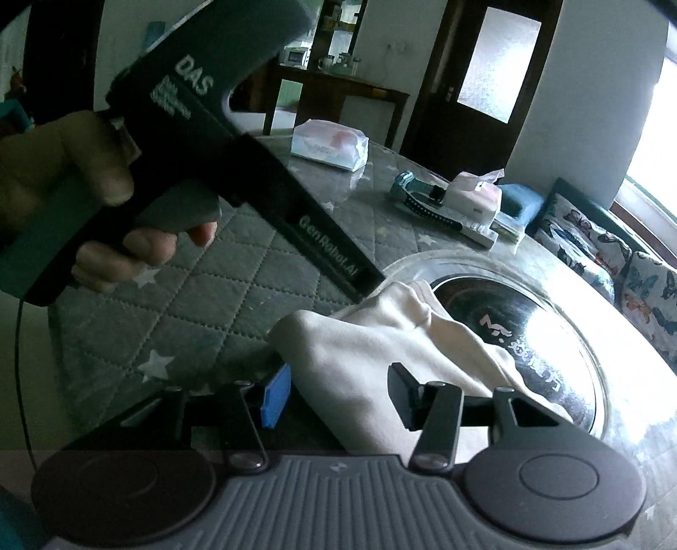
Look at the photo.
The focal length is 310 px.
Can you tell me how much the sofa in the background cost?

No, I can't tell its price.

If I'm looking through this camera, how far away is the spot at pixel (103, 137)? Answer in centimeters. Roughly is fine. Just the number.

9

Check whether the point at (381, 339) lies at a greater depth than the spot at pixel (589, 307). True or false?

False.

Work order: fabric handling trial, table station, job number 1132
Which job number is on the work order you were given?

The job number is 1132.

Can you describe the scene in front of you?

A cream-coloured piece of fabric lies on a table with a grey quilted, star-patterned cover and a round dark panel. A hand on the left holds a dark gripper device whose tip reaches the fabric, and my own gripper is at the bottom of the view. Behind are tissue packs, a sofa with patterned cushions and a dark door with a frosted pane.

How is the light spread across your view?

Dim on the left, glaring on the right.

